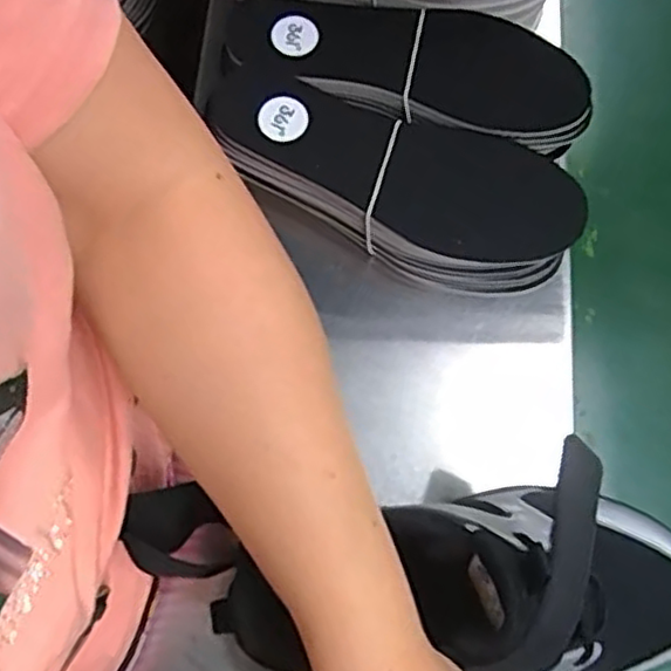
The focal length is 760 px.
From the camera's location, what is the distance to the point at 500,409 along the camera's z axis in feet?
4.033

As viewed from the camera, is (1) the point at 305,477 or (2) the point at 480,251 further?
(2) the point at 480,251

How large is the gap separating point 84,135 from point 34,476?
0.112m

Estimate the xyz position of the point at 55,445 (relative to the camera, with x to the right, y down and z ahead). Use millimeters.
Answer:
(-94, 36, 267)

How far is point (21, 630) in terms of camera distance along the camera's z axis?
0.254 meters

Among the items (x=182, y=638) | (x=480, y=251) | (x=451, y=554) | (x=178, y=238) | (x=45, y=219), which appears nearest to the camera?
(x=45, y=219)

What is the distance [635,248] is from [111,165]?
0.356m

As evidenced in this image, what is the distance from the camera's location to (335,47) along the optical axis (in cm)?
43.1

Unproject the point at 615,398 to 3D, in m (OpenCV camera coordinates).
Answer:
(0.165, 0.035, 0.450)

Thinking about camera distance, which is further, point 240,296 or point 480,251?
point 480,251

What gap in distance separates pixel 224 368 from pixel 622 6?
518 mm

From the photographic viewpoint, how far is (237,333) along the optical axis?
25.6cm

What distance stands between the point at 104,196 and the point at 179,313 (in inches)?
1.76

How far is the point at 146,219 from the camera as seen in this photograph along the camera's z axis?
9.67 inches

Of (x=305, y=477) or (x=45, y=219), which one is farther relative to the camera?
(x=305, y=477)

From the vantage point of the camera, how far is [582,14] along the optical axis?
0.616 meters

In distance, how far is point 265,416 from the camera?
26.1 cm

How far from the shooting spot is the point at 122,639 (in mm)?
351

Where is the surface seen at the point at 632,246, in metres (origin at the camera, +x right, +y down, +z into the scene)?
(0.191, -0.058, 0.480)

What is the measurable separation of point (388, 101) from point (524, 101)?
0.077 metres

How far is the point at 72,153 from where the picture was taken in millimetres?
235

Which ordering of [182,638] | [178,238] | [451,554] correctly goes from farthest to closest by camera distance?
[182,638]
[451,554]
[178,238]

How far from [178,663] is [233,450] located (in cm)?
29.4
